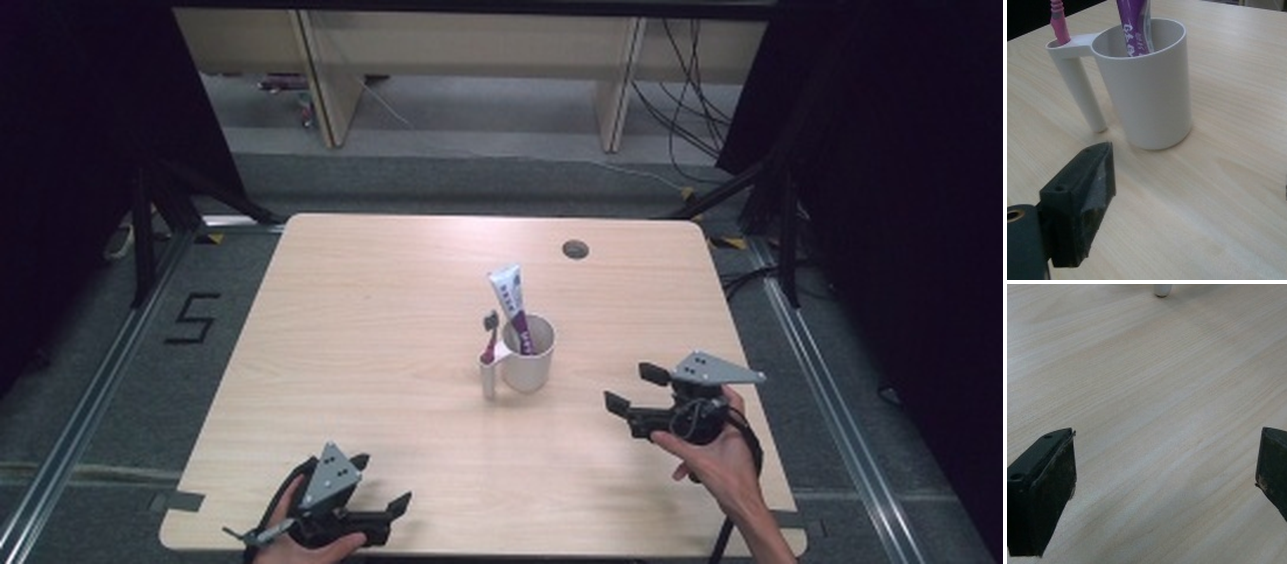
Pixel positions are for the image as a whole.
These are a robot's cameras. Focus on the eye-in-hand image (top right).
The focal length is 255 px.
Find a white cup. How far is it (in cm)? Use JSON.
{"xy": [1149, 88], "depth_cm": 19.3}
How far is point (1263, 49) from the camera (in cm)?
36.0
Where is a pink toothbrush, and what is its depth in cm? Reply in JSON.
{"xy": [1057, 19], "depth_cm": 19.6}
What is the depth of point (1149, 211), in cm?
19.9
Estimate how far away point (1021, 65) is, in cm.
42.1
